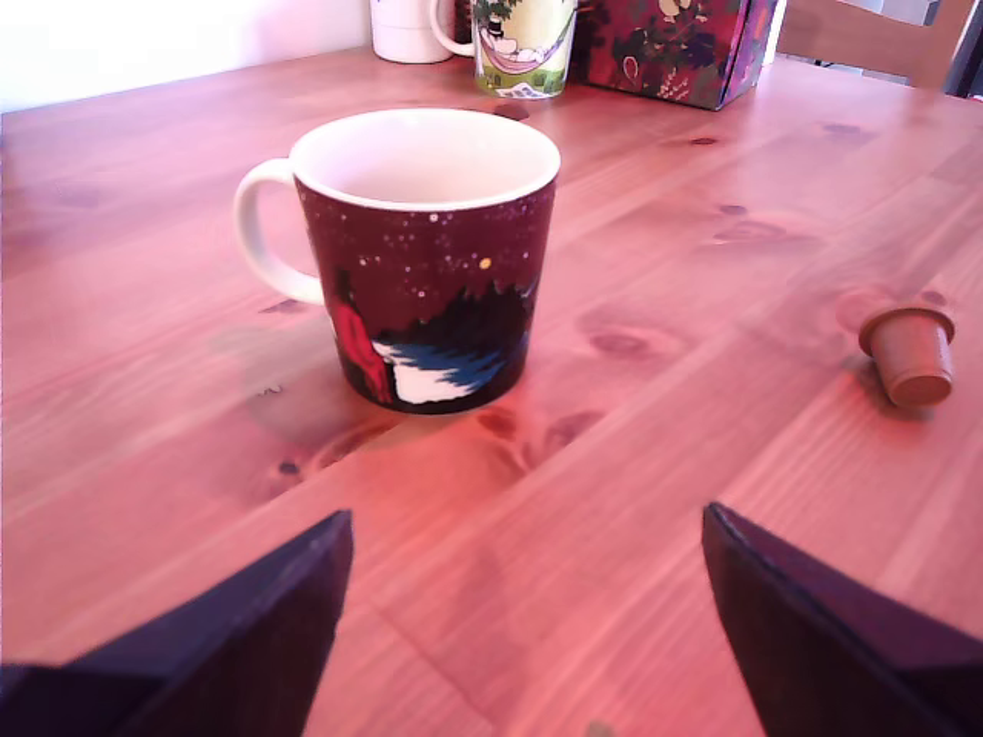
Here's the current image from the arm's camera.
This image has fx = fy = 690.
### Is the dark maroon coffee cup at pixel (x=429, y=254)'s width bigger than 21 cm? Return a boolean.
False

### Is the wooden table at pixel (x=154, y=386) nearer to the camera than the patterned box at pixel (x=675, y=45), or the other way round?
The wooden table.

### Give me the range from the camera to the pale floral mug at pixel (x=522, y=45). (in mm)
489 mm.

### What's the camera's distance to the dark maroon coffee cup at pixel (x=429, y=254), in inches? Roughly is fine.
7 in.

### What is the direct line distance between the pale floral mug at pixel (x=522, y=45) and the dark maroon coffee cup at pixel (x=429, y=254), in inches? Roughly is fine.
14 in.

